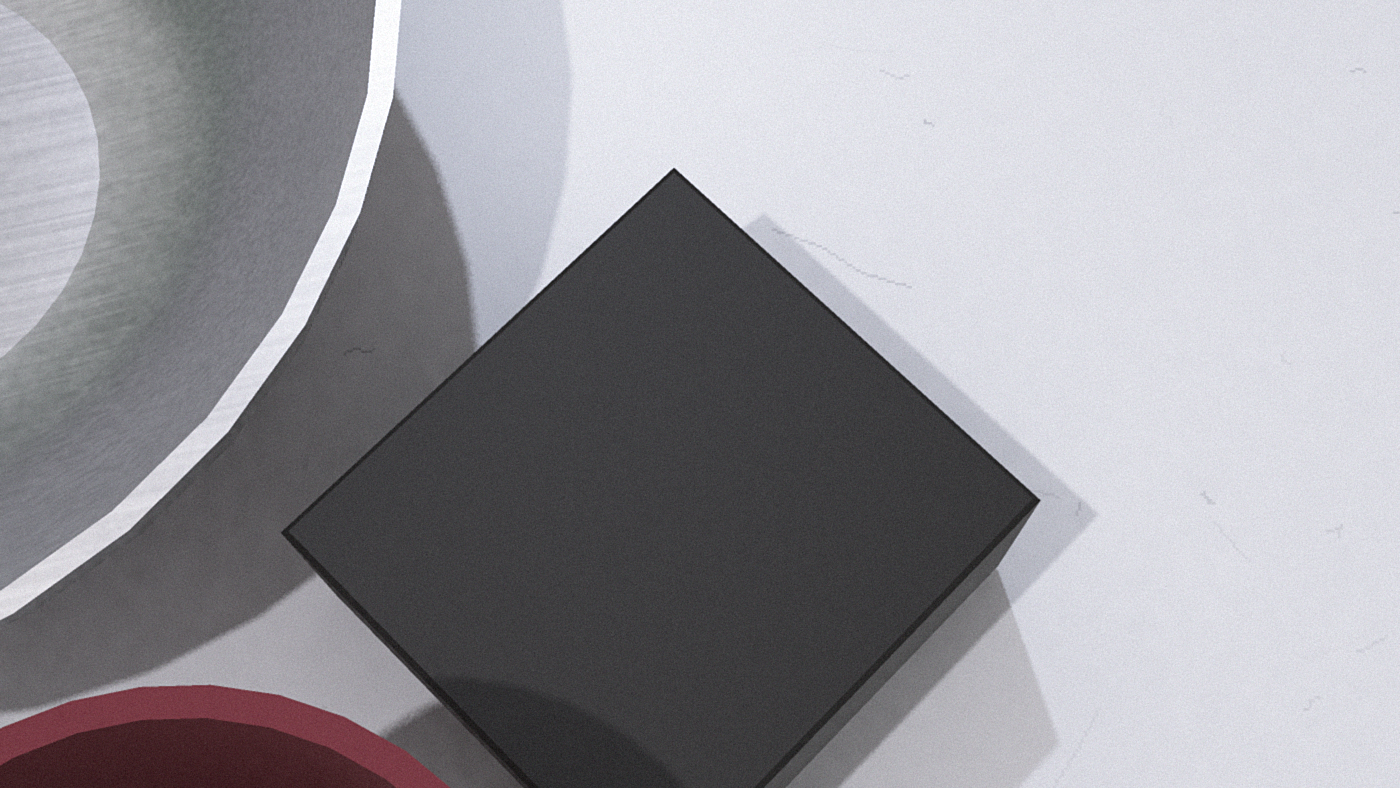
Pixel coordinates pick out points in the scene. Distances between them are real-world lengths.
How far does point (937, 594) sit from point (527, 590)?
4.8cm

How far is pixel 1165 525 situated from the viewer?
272 millimetres

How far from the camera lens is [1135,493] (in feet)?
0.897

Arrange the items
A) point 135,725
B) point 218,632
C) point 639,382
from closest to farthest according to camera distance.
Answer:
point 135,725 < point 639,382 < point 218,632

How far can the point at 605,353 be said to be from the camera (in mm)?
240

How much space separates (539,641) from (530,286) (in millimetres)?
70

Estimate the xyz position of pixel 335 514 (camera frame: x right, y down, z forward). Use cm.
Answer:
(-4.4, 1.4, 23.4)

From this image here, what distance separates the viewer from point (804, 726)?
22.6 cm

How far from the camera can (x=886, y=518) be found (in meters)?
0.233

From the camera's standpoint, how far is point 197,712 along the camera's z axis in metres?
0.176

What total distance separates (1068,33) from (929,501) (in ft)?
0.313

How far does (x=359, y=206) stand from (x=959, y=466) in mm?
78

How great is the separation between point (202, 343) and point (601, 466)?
0.063m

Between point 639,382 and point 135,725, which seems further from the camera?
point 639,382

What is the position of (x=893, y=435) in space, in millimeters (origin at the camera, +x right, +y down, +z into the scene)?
(23, 5, 236)

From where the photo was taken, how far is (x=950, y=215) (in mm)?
286

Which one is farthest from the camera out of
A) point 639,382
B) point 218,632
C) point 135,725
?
point 218,632

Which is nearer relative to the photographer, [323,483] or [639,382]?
[639,382]

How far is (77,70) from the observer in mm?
289

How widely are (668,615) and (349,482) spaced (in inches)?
1.64

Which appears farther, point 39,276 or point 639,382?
point 39,276

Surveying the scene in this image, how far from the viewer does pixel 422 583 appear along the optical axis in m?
0.231

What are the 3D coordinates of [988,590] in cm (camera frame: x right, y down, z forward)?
(4.0, 2.7, 26.9)
